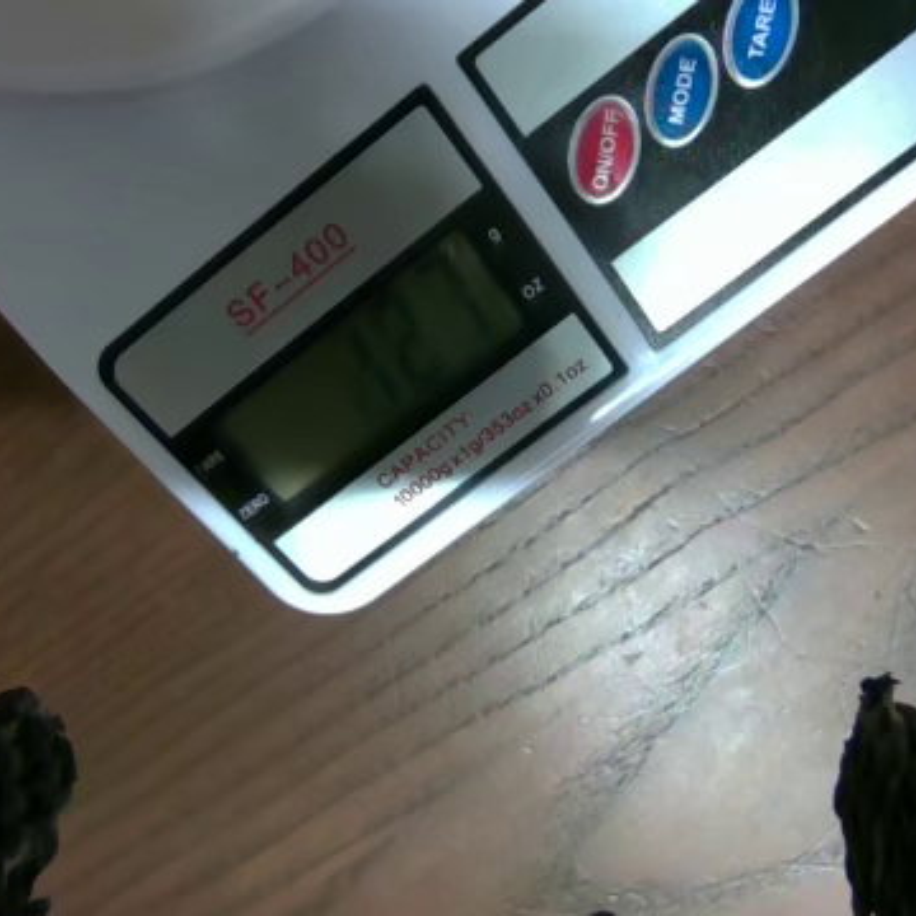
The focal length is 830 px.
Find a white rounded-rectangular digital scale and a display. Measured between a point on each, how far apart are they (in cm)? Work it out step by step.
White rounded-rectangular digital scale: at (367, 255), depth ~ 13.0 cm
Display: at (390, 360), depth ~ 13.6 cm
Offset in the image plane ~ 1.6 cm
Depth offset = 13.6 - 13.0 = 0.6 cm
Total distance = sqrt(offset in the image plane**2 + depth offset**2) = sqrt(1.6**2 + 0.6**2) = 1.7 cm
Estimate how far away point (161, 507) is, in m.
0.16
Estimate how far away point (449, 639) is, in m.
0.17
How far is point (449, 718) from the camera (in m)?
0.17
